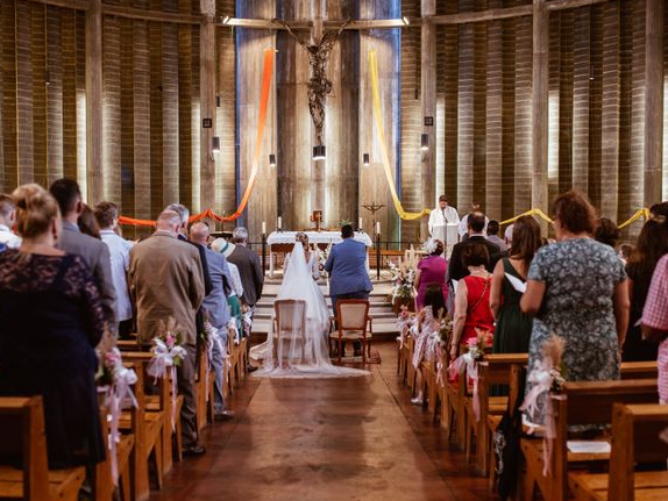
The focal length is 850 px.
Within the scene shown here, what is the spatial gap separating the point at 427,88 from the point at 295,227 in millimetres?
3657

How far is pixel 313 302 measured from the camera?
8.46 m

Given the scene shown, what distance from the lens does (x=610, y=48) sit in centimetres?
1460

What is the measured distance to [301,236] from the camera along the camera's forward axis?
9.60 m

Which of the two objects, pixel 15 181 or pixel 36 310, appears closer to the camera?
pixel 36 310

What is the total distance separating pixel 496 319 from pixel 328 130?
475 inches

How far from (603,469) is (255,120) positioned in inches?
527

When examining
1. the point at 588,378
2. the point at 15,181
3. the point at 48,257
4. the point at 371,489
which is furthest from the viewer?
the point at 15,181

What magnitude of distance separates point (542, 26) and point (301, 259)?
8.39 m

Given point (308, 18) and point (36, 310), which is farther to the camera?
point (308, 18)

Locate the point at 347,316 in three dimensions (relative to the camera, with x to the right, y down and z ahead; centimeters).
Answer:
(14, 67, 867)

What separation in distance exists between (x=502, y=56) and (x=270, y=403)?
10.7 meters

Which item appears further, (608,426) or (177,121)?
(177,121)

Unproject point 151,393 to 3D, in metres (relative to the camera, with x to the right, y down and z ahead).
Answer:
(-1.17, 0.92, 5.45)

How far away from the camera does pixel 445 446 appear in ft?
18.4

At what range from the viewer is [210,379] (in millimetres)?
6290

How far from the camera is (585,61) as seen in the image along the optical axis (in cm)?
1495

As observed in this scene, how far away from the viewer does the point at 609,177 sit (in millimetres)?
14627

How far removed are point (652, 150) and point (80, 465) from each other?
470 inches

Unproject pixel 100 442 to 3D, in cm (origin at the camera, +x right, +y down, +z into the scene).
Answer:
(-91, 75, 332)

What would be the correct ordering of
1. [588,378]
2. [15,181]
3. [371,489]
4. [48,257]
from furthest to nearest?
[15,181] → [371,489] → [588,378] → [48,257]

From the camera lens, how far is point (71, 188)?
12.7 ft

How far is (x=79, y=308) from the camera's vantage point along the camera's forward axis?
316cm
